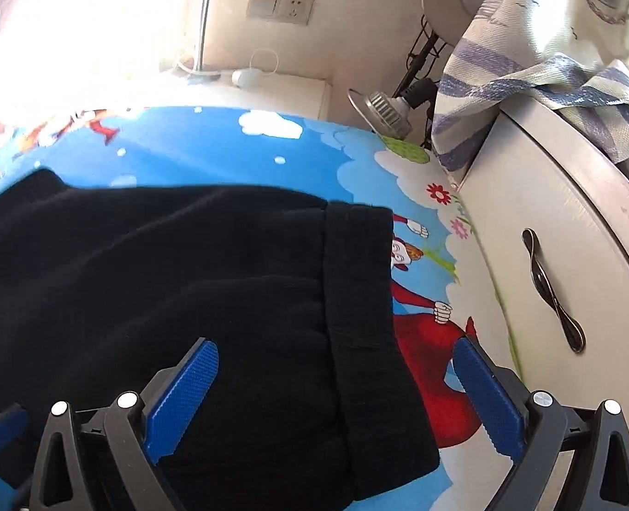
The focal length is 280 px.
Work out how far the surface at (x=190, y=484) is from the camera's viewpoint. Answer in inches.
3.6 inches.

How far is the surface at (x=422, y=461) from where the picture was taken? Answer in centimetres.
10.4 centimetres.

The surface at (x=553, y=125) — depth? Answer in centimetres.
17.4 centimetres.

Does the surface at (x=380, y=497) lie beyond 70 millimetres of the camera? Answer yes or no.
Yes.

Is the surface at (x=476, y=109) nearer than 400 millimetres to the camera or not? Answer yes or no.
Yes.

